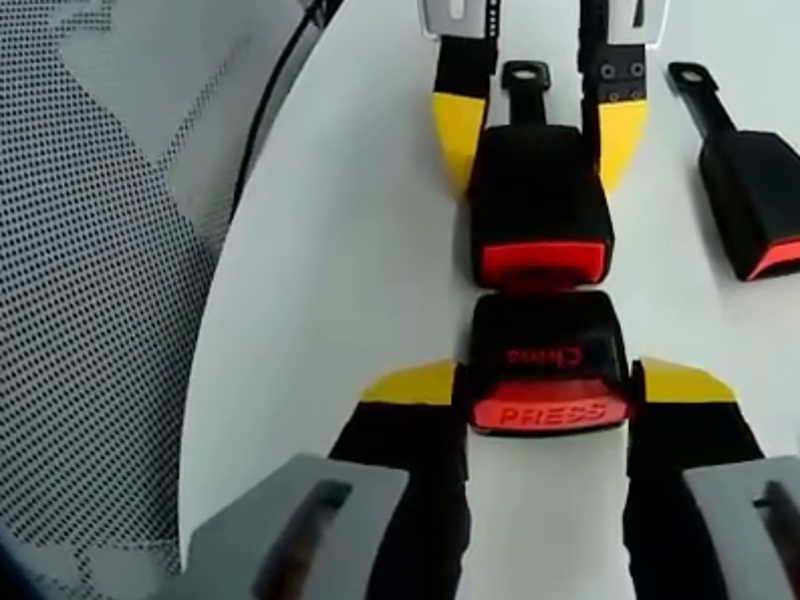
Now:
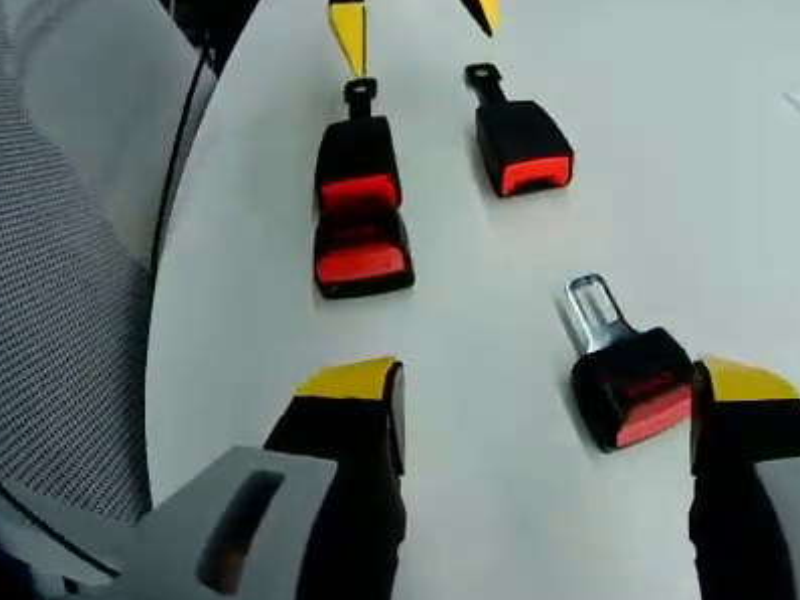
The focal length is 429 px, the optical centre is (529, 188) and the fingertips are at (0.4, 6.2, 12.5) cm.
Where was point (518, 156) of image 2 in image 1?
[781, 228]
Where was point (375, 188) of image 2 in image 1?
[578, 261]
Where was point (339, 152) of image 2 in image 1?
[507, 183]
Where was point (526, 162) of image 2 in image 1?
[791, 239]
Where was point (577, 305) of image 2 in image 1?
out of view
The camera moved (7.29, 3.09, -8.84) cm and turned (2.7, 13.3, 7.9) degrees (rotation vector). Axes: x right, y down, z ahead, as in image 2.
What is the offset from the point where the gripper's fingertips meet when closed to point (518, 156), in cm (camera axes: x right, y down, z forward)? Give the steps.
Same point in image 1: (781, 228)
Lens distortion: too large to triangulate
Estimated depth ≈ 25.4 cm
Right of the camera = (x − centre x) × depth ÷ focal length = (518 − 529) × 25.4 ÷ 429 = -0.7 cm
Down from the camera = (y − centre y) × depth ÷ focal length = (156 − 188) × 25.4 ÷ 429 = -1.9 cm
Offset = (right, down, depth) − fingertips = (-0.7, -1.9, 25.4) − (0.4, 6.2, 12.5) = (-1.1, -8.1, 12.9) cm
Between the fingers? no
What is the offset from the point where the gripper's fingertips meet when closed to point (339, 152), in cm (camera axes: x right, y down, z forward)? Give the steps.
Same point in image 1: (507, 183)
Lens distortion: too large to triangulate
Estimated depth ≈ 24.1 cm
Right of the camera ≈ -11.5 cm
Down from the camera ≈ -2.2 cm
Offset = (right, down, depth) − fingertips = (-11.5, -2.2, 24.1) − (0.4, 6.2, 12.5) = (-11.9, -8.4, 11.6) cm
Between the fingers? no
